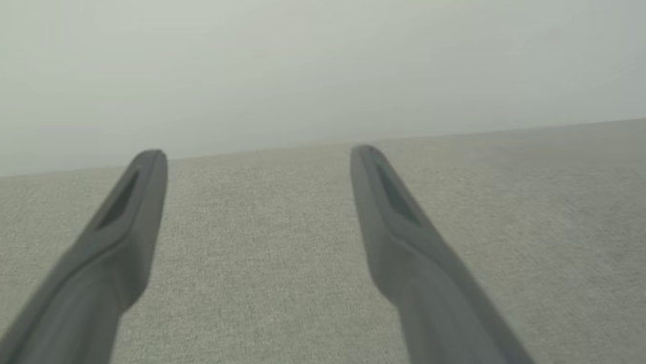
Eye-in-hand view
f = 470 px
**Quick one: depth of the spot at pixel x=479, y=22 in millimetres? Format: JSON**
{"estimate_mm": 671}

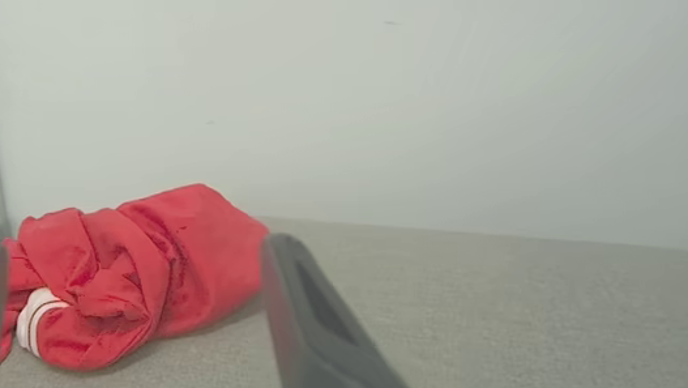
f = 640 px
**Quick one: depth of the spot at pixel x=564, y=225 in millimetres? Format: JSON**
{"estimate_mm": 787}

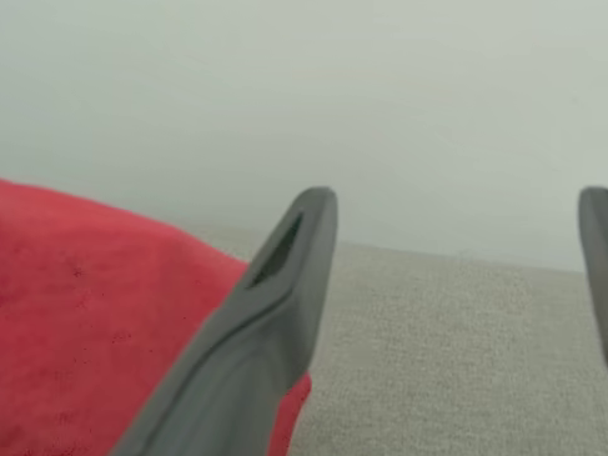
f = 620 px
**Quick one: depth of the spot at pixel x=511, y=237 in millimetres? Format: JSON**
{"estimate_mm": 630}

